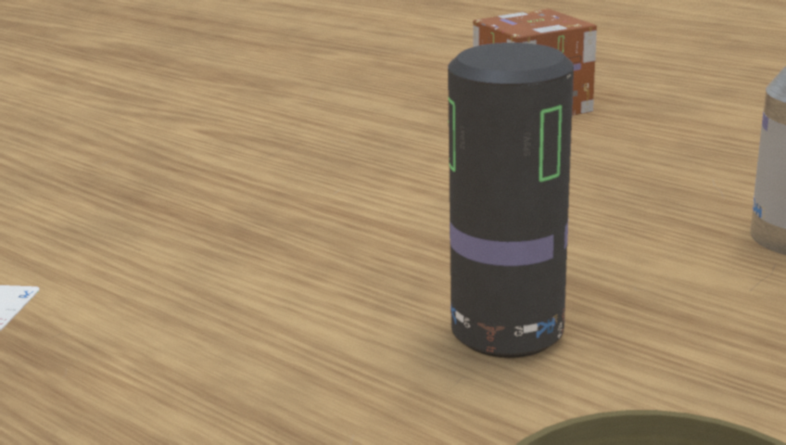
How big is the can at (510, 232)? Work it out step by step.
Actual size ≈ 13.9 cm
Edge pixels: (510, 43), (510, 357)
Size in pixels = 357 − 43 = 314 px
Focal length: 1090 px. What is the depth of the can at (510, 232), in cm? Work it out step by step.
Depth = focal length × actual size ÷ size in pixels = 1090 × 13.9 ÷ 314 = 48.3 cm
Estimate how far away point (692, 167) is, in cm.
70.0
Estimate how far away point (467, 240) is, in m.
0.47
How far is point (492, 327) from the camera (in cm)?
48.2
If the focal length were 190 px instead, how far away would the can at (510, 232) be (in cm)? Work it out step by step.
Depth = focal length × actual size ÷ size in pixels = 190 × 13.9 ÷ 314 = 8.4 cm
